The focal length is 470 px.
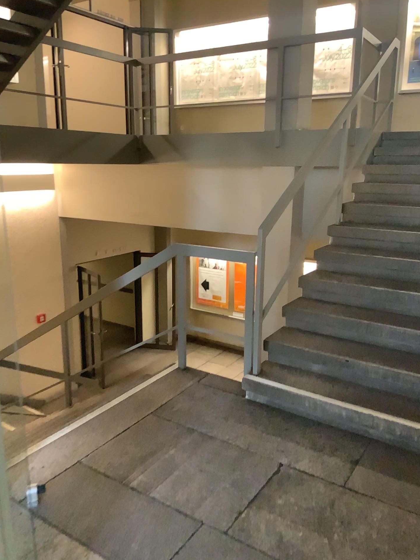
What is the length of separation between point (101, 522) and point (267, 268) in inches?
70.0

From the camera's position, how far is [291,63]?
4.79 metres

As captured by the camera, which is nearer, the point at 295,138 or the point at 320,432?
the point at 320,432

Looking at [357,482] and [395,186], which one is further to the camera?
[395,186]

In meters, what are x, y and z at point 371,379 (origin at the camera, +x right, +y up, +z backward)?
(0.96, -0.59, -2.84)

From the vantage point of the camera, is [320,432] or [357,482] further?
[320,432]

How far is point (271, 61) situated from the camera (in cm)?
491

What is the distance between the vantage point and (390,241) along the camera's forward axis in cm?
363

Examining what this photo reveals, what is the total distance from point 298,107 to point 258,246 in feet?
8.22

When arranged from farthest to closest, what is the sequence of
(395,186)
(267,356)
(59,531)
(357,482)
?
(395,186)
(267,356)
(357,482)
(59,531)

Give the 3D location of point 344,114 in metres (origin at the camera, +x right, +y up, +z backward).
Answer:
(1.14, 1.40, -3.98)

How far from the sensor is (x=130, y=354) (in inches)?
141

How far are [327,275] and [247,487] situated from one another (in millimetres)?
1872

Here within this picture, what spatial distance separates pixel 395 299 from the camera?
128 inches

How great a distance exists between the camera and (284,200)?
3.09 meters

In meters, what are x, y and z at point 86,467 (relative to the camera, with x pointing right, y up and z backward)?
(-0.61, -0.92, -2.33)

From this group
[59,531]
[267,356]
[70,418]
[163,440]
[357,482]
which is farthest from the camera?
[267,356]

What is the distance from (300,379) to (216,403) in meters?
0.54

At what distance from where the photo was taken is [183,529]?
1965mm

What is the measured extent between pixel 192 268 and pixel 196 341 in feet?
1.84

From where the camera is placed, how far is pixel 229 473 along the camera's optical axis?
7.57ft

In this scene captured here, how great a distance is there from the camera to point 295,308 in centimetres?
344

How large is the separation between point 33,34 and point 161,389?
2876 millimetres
